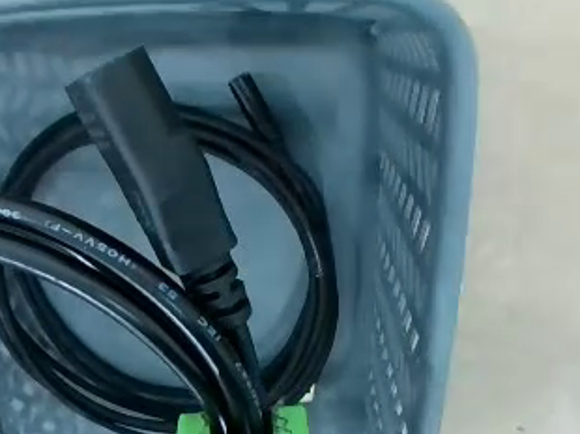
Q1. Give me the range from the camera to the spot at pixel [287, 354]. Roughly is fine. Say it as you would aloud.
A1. Thirteen inches

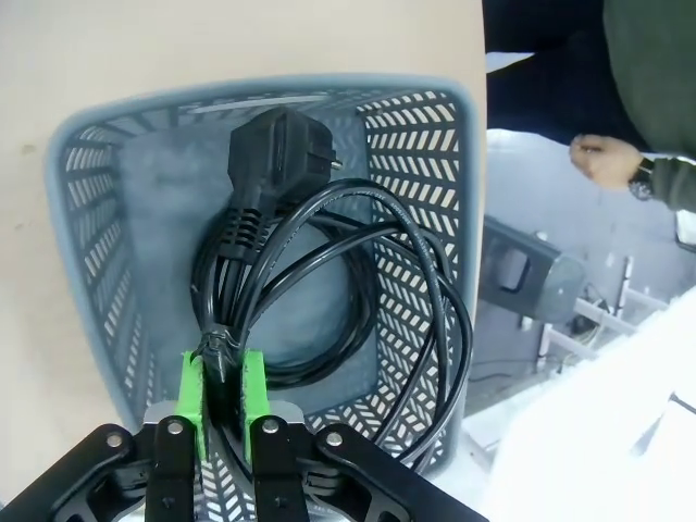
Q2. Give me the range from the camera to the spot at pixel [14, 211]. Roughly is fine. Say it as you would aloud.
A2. Twelve inches

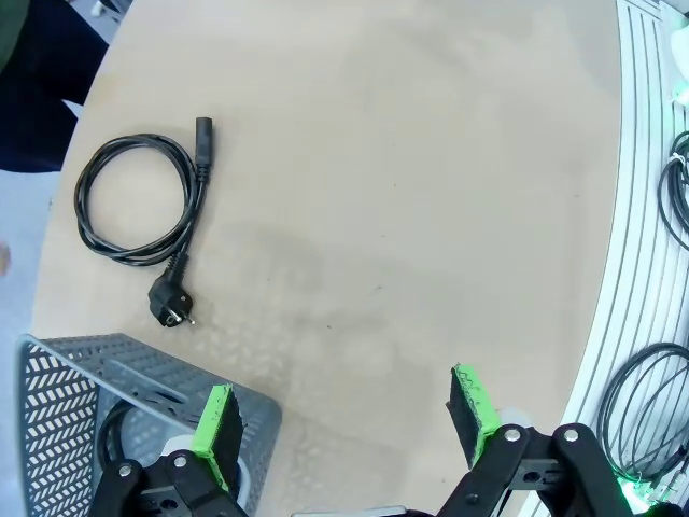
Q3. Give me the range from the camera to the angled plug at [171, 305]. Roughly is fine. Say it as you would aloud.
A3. Twelve inches

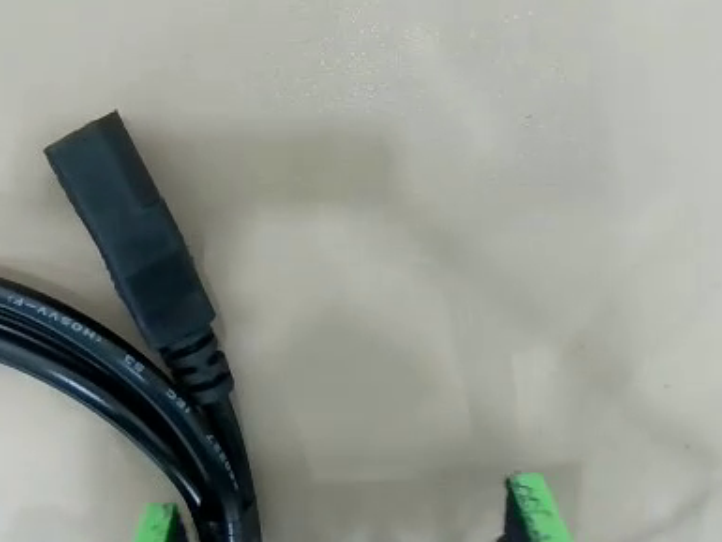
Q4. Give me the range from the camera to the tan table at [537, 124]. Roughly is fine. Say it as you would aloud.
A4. Six inches

